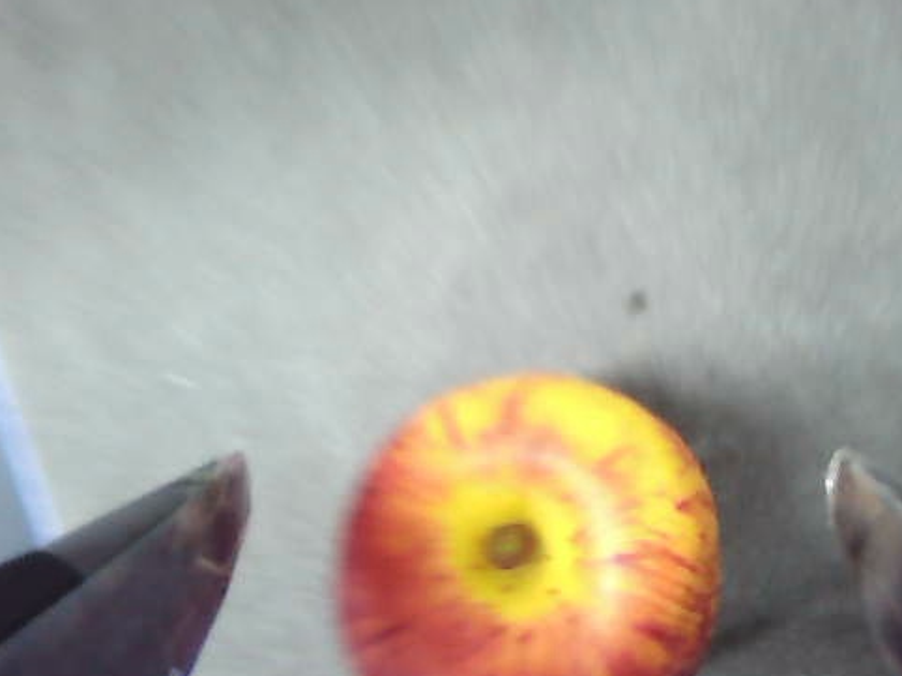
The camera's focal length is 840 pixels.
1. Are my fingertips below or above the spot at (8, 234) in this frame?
below
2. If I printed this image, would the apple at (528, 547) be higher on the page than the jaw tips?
no
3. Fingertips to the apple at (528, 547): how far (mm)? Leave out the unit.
12
